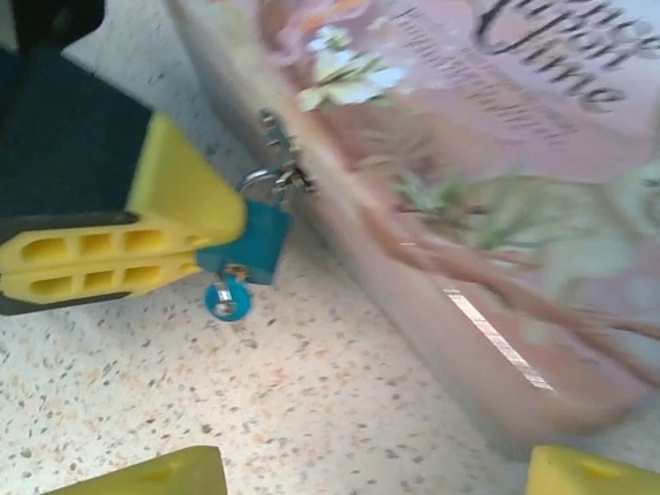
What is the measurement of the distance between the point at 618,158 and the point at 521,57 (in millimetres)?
44

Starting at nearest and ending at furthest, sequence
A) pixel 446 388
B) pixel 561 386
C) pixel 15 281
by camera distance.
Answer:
pixel 561 386, pixel 15 281, pixel 446 388

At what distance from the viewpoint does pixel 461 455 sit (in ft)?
0.601

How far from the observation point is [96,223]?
5.24 inches

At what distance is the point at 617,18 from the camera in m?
0.161

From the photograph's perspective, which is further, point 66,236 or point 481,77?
point 481,77

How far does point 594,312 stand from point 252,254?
3.79 inches

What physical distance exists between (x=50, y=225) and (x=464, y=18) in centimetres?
13.5

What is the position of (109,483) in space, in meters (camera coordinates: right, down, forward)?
(-0.032, 0.035, 0.077)

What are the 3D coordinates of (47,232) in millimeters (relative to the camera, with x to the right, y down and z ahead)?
(-67, -3, 130)

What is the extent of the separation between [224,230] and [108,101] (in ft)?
0.150

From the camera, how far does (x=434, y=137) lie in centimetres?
14.8

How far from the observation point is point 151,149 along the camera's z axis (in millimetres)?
145

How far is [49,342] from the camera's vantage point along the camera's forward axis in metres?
0.228

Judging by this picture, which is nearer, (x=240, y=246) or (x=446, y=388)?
(x=240, y=246)

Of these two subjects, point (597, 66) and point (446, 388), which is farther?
point (446, 388)

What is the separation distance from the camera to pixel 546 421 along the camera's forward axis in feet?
0.390

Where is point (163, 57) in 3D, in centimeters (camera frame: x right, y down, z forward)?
(-9.3, -10.7, 30.9)

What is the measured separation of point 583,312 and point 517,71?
0.077 m

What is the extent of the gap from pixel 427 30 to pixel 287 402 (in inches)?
5.56

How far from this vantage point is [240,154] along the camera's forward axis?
266 mm

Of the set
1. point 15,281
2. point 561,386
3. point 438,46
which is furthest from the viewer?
point 438,46

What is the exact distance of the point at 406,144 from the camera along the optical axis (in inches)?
5.82
